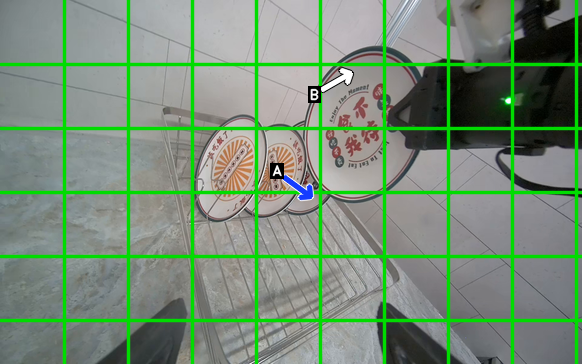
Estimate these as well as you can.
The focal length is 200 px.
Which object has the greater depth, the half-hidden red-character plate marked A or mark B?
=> the half-hidden red-character plate marked A
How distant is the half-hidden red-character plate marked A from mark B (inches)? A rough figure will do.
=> ~9 inches
